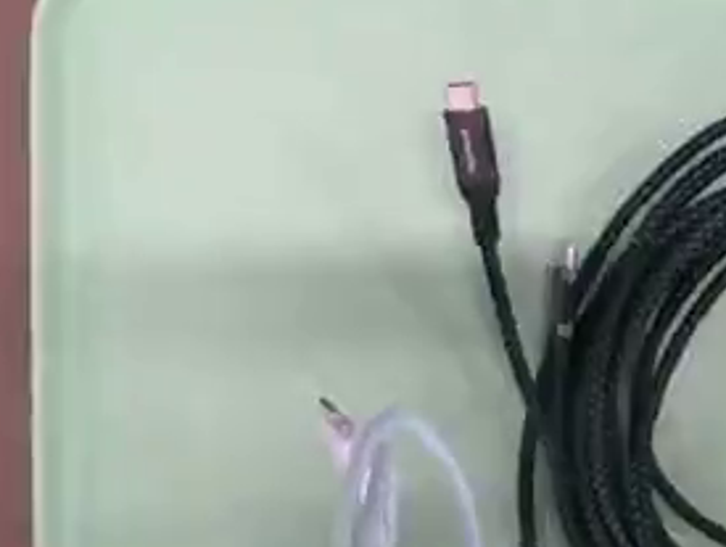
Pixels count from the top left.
the spot at pixel (207, 276) depth from viewpoint: 0.308 m.
measured depth of the green tray at (209, 223): 0.307 m.
the spot at pixel (246, 503) depth: 0.310 m.
